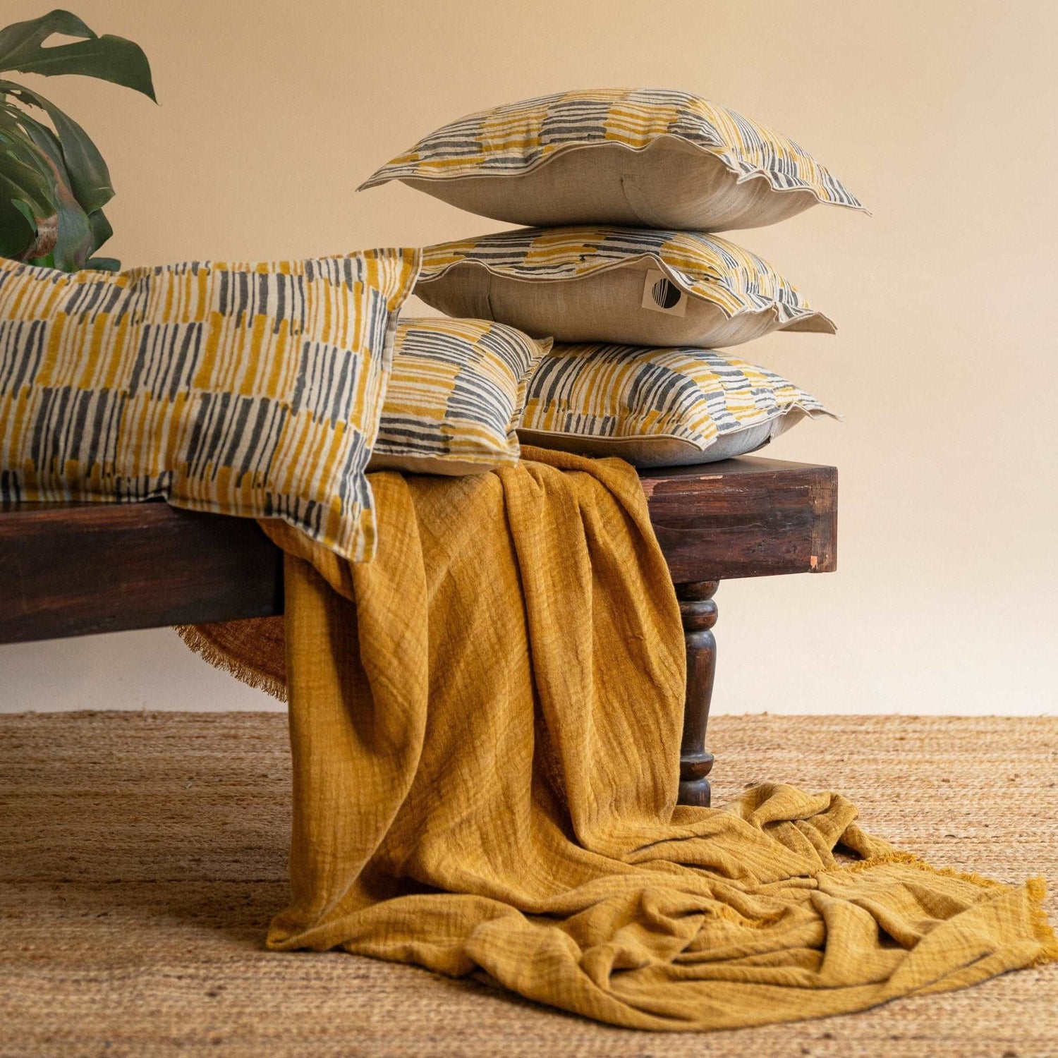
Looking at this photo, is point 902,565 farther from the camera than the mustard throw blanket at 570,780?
yes
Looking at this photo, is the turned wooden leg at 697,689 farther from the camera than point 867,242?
no
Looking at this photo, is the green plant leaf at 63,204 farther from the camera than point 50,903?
yes
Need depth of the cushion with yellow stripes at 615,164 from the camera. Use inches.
~72.9 in
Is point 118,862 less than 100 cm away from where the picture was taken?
no
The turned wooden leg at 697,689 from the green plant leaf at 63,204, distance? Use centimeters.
~86.7 cm
